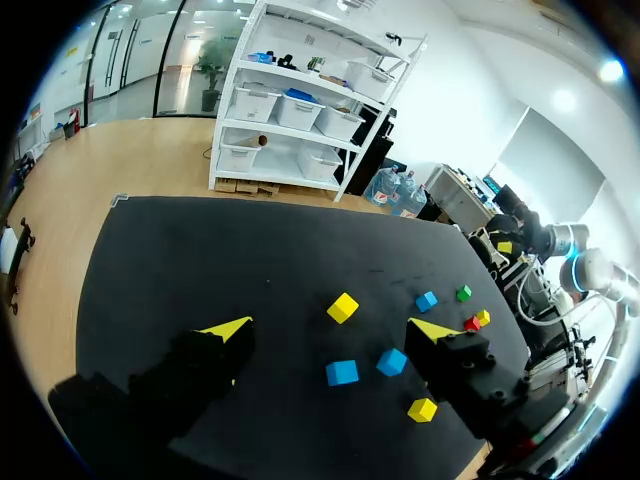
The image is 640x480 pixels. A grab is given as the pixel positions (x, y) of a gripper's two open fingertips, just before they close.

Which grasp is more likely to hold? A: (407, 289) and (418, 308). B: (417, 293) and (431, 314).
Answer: B

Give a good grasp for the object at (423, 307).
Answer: [[417, 295], [429, 312]]

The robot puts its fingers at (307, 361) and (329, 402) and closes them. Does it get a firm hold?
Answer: No

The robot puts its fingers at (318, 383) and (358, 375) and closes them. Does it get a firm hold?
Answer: Yes

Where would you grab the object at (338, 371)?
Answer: [[327, 393], [344, 354]]

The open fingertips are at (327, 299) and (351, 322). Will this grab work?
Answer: Yes

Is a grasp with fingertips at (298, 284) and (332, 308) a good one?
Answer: No

